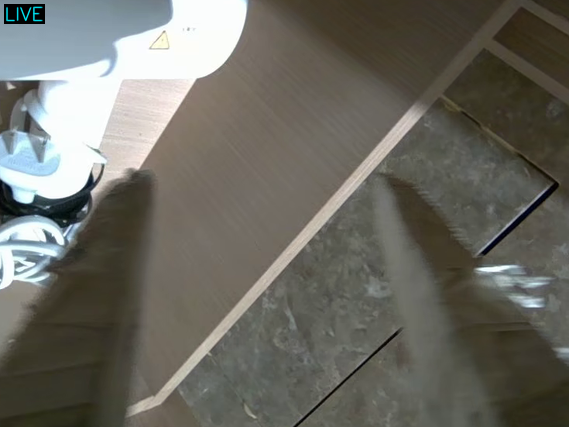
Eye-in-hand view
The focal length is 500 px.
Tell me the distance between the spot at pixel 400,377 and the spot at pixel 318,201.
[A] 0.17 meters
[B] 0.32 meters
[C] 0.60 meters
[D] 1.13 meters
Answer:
A
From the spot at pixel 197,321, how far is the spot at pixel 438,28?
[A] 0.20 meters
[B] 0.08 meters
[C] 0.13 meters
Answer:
A
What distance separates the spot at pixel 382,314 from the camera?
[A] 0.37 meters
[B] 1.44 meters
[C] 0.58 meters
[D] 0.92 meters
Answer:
A
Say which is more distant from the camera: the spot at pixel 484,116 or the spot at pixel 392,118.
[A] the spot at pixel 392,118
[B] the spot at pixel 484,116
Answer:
B
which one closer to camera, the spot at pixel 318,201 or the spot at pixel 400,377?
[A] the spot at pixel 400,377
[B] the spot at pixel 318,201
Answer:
B
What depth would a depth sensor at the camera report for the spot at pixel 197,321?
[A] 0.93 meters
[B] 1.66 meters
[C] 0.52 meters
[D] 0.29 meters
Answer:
D
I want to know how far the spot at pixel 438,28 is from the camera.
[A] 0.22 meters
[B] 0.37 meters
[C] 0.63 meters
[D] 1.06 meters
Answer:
A
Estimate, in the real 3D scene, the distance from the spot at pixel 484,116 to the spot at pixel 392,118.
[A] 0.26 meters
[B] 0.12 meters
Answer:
B
